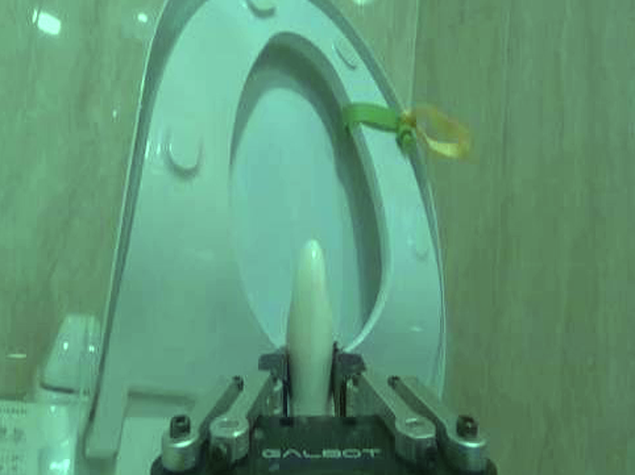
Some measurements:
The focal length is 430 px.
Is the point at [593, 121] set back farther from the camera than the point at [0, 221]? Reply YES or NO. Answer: YES.
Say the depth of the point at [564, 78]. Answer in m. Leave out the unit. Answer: 0.786
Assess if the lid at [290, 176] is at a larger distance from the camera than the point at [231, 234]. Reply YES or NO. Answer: YES.
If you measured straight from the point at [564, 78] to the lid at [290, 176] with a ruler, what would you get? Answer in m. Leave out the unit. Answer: 0.562
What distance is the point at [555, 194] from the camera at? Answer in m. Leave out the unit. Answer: 0.761
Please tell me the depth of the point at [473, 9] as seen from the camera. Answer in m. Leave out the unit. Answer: 0.993
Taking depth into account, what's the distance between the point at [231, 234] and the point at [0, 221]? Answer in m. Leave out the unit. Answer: 0.369
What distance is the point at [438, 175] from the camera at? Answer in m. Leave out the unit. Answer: 0.995
